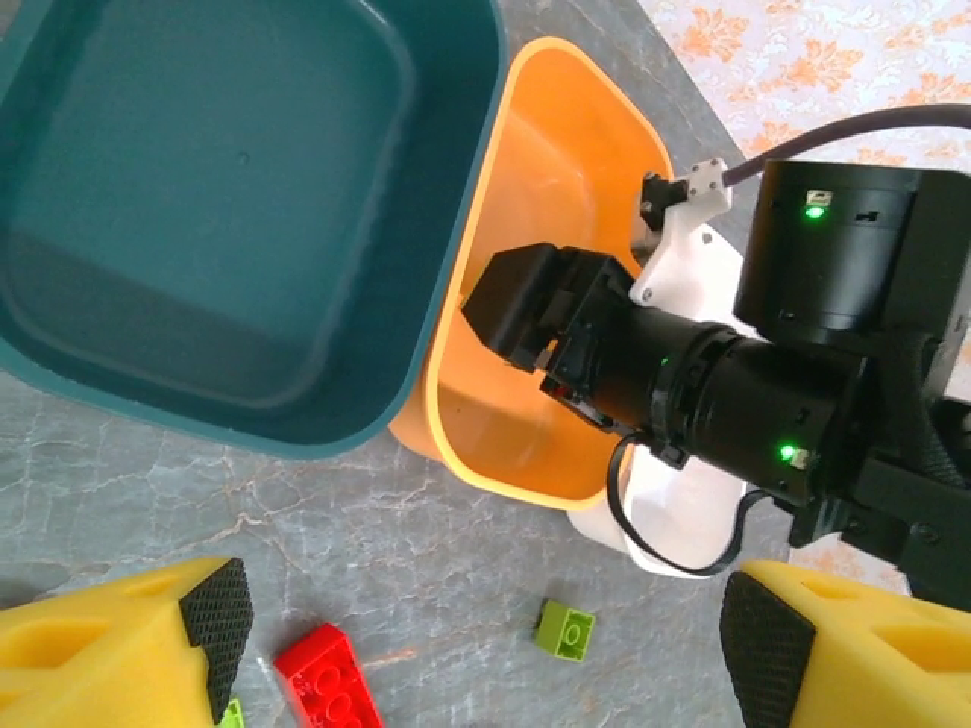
[request] In the camera view, does sliding the green lego located at (563, 630) toward the red lego located at (337, 683) mean moving it left or right?
[reply] left
[request] Slicing the image top to bottom at a point between the red lego located at (337, 683) and the green lego located at (563, 630), would the green lego located at (563, 630) be in the right or left half?
[reply] right
